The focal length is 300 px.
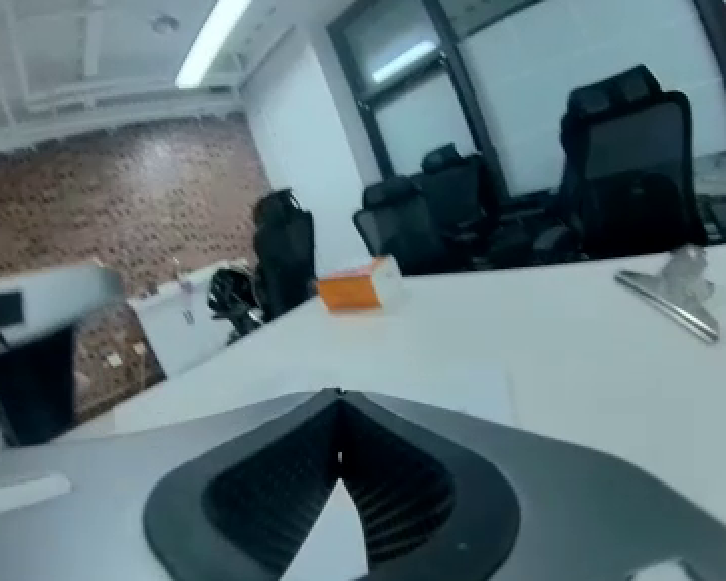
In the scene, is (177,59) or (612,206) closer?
(612,206)

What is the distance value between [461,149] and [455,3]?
1.07 m

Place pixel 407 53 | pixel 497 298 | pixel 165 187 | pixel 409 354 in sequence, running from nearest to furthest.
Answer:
pixel 409 354 < pixel 497 298 < pixel 407 53 < pixel 165 187

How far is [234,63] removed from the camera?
2351mm

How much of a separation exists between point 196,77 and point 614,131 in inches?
108.88

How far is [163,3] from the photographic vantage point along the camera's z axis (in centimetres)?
128.0

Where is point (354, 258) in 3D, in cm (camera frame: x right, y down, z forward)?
(-7.2, -29.2, 275.2)

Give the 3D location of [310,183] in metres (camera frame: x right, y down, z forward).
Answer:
(-0.490, -0.997, 2.693)

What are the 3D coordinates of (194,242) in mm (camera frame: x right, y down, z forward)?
(-1586, -419, 2572)

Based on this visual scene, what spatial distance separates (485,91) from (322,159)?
1.43 meters

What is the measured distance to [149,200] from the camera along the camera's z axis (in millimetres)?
2258

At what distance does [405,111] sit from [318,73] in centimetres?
79.0

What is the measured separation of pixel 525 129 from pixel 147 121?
3210 mm

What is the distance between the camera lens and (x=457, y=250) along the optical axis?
57.48 inches

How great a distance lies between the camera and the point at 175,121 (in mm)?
2371

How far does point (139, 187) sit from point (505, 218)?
287.2 cm

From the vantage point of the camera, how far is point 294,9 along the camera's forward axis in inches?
70.42

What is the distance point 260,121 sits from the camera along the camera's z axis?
9.080 feet

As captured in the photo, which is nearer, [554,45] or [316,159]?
[554,45]

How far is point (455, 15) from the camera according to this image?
1.54m

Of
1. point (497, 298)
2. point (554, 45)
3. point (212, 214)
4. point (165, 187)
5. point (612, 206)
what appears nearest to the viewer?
point (497, 298)

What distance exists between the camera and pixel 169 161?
2.36m

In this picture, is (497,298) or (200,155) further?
(200,155)
